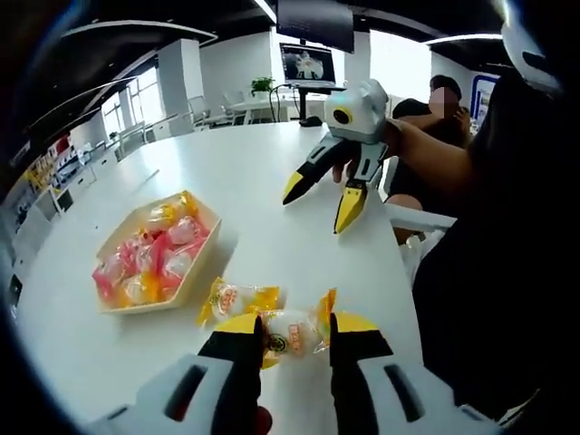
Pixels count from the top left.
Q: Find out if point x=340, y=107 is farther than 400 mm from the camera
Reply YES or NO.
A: NO.
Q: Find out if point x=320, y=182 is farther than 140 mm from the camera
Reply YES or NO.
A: YES.
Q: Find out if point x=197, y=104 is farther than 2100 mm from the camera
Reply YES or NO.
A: YES.
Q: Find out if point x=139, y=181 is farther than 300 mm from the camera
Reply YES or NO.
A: YES.
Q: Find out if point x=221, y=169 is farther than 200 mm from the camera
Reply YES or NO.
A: YES.
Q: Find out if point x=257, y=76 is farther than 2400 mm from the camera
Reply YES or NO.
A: YES.
